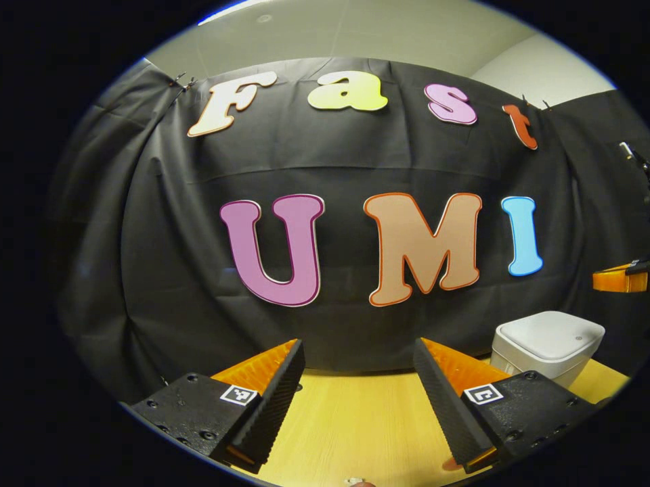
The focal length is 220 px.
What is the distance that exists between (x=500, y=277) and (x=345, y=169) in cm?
52.0

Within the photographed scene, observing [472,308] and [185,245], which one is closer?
[472,308]

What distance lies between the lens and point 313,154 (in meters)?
0.51

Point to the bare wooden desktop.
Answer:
(360, 425)

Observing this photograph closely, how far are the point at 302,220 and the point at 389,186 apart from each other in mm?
223

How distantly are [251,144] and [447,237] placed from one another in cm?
60.2

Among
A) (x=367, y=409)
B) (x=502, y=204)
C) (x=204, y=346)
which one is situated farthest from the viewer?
(x=204, y=346)

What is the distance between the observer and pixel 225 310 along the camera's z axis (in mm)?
571

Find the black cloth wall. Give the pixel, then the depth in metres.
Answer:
(184, 257), 0.553 metres

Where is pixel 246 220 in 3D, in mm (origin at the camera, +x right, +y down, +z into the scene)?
(-205, -66, 537)

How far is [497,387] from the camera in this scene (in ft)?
0.15

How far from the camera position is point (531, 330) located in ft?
0.72

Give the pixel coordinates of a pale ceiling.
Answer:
[360, 33]

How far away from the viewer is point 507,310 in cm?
41.9

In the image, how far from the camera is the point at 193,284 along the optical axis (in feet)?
1.83

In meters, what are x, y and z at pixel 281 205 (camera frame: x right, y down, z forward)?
(-0.103, -0.100, 0.489)

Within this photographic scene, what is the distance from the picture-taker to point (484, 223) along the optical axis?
44.7 centimetres

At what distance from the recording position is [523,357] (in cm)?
16.8

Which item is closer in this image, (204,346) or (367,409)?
(367,409)

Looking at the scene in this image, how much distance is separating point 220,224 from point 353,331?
489 mm
